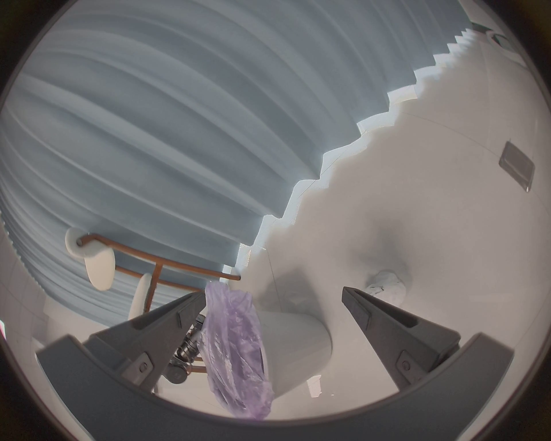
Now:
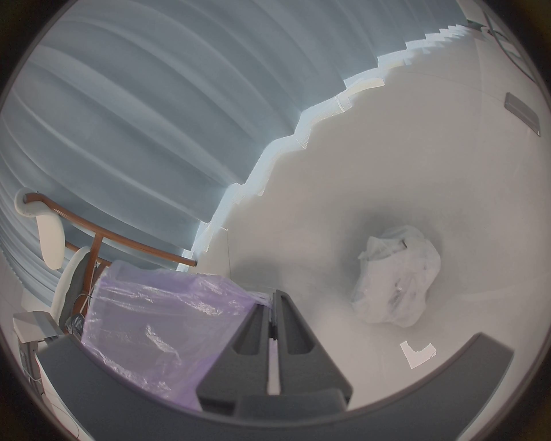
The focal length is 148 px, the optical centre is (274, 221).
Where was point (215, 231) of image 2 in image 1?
[255, 251]
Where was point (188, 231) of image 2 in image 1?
[231, 251]
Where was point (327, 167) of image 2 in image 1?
[345, 216]
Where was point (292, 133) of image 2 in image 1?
[317, 178]
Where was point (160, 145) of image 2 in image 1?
[209, 189]
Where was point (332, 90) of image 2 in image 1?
[349, 137]
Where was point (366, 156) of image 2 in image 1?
[372, 212]
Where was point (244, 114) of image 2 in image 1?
[278, 162]
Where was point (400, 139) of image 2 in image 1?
[397, 200]
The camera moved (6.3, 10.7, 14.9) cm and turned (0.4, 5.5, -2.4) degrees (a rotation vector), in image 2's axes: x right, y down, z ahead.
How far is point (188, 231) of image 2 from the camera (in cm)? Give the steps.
Same point in image 1: (231, 251)
Lens distortion: too large to triangulate
Depth by eye ≈ 56.4 cm
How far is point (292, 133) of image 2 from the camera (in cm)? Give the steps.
Same point in image 1: (317, 178)
Lens distortion: too large to triangulate
Depth by eye ≈ 41.1 cm
